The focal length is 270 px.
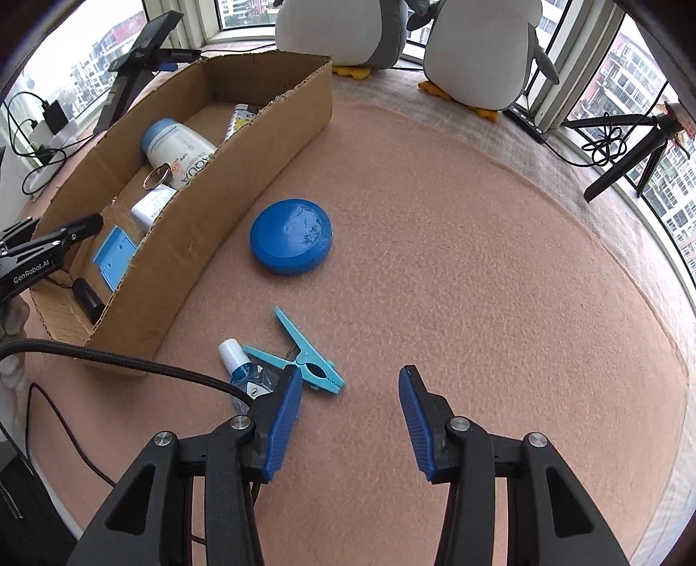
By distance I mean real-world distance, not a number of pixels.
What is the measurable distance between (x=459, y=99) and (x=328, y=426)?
344 mm

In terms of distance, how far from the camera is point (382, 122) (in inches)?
8.17

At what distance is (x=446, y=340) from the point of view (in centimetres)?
14.9

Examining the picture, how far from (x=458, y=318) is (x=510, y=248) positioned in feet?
0.250

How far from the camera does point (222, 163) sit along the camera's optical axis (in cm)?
11.2

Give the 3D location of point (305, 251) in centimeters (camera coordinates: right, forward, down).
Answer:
(-2.4, 14.7, -2.8)

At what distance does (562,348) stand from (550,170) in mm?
208

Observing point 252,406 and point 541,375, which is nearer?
point 252,406

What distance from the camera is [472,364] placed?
0.145 m

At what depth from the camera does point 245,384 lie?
124 millimetres

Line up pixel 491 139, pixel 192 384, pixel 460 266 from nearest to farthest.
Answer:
pixel 192 384, pixel 460 266, pixel 491 139

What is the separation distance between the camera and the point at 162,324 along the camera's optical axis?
5.08 inches

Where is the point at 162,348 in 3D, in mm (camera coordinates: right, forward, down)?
(-117, 138, 29)

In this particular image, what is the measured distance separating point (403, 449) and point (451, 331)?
2.87 inches

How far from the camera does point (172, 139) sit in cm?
15.3

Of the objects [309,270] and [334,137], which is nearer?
[309,270]

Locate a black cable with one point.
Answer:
[131, 364]

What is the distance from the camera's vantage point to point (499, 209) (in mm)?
183
